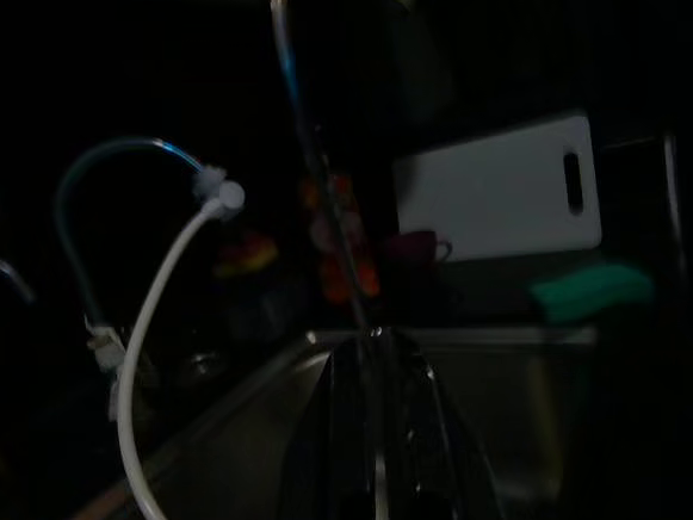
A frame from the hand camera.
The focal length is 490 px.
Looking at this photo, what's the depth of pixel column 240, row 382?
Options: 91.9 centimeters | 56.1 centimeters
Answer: 56.1 centimeters
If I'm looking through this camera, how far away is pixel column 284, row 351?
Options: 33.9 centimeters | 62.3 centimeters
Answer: 62.3 centimeters
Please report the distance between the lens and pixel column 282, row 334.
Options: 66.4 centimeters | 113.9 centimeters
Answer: 66.4 centimeters
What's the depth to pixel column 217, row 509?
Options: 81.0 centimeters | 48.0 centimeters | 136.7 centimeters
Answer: 48.0 centimeters
